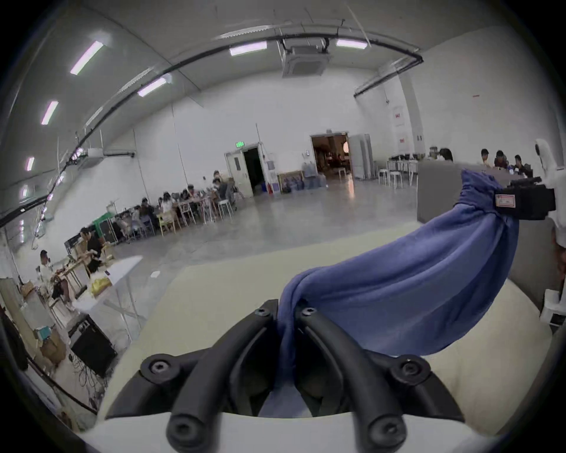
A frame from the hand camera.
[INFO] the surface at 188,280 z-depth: 105 cm
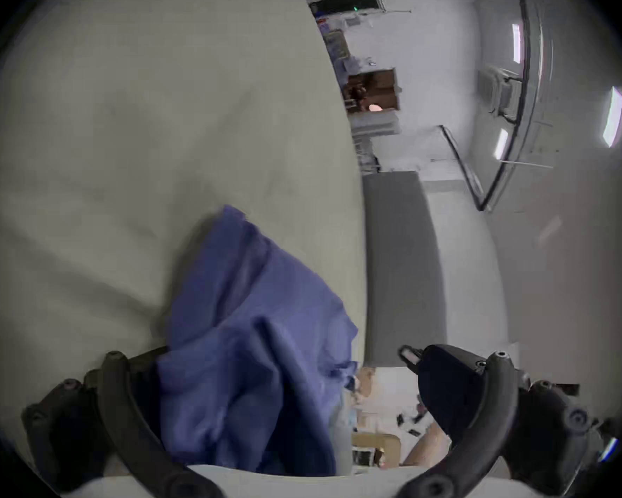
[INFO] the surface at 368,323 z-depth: 106 cm
